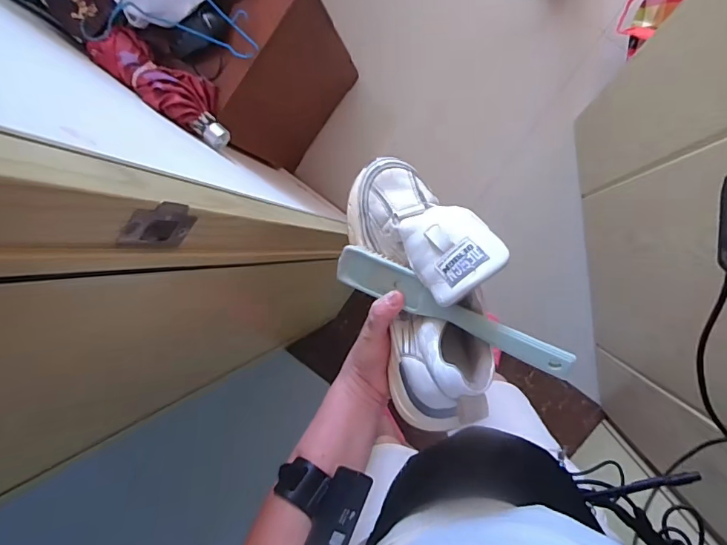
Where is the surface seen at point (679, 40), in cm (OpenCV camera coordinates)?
(45.3, -33.2, 62.6)

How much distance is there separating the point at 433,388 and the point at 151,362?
38.3 cm

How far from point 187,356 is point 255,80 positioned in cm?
66.8

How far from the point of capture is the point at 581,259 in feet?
3.83

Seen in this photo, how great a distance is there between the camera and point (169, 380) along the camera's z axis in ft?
2.04

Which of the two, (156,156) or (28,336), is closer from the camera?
(28,336)

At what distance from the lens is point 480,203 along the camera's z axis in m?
1.35

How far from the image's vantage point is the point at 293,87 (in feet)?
3.71

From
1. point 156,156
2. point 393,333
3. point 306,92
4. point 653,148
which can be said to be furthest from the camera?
point 306,92

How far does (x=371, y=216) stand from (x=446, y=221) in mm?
83

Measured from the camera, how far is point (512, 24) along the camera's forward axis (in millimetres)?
1236

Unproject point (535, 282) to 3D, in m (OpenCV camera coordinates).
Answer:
(0.493, 0.029, 1.260)

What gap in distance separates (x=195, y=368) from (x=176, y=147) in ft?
1.10

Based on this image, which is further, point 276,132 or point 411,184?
point 276,132

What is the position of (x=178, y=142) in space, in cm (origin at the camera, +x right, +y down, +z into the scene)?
(-28.8, -20.3, 75.8)

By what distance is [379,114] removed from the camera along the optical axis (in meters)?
1.53

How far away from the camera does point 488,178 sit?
1.33m

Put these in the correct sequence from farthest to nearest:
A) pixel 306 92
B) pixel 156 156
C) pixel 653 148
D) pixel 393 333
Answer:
pixel 306 92 → pixel 653 148 → pixel 156 156 → pixel 393 333

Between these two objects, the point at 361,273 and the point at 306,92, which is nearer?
the point at 361,273

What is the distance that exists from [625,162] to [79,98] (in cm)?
89.8

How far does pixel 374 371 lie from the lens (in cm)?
45.2

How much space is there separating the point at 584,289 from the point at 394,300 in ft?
3.05

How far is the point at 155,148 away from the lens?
677 millimetres
